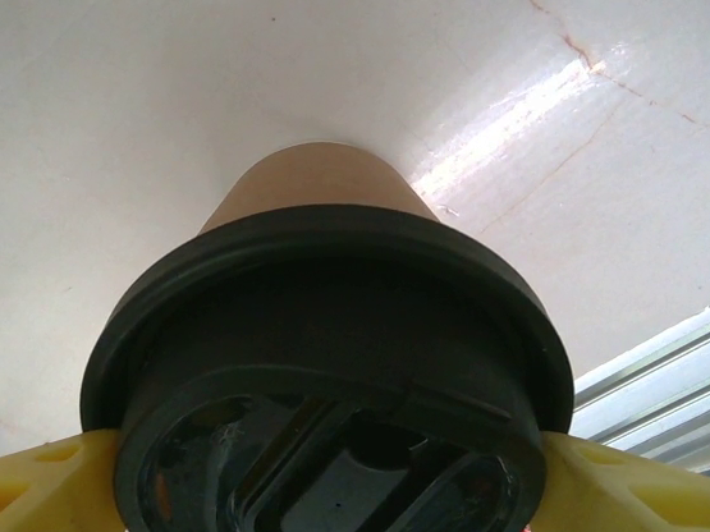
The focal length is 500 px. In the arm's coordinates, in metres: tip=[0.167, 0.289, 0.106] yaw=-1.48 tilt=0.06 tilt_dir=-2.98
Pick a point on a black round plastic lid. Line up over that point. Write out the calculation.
Black round plastic lid: pixel (325, 351)
Going straight down, the gripper lands at: (329, 453)
Error right in the picture ≈ 0.000 m
Error up in the picture ≈ 0.034 m
Picture right, in the arm's axes = (cos(yaw), sin(yaw)) = (cos(-1.48), sin(-1.48)) = (0.091, -0.996)
Picture up, in the arm's axes = (-sin(yaw), cos(yaw)) = (0.996, 0.091)
Move = error right × picture right + error up × picture up = 0.000 × (0.091, -0.996) + 0.034 × (0.996, 0.091) = (0.034, 0.003) m
Target = tip + move = (0.167, 0.289) + (0.034, 0.003) = (0.201, 0.292) m
Length of the move = √(0.034² + 0.003²) = 0.034 m
Lined up before moving (within 0.02 m)? 0.034 ≥ 0.02, so no
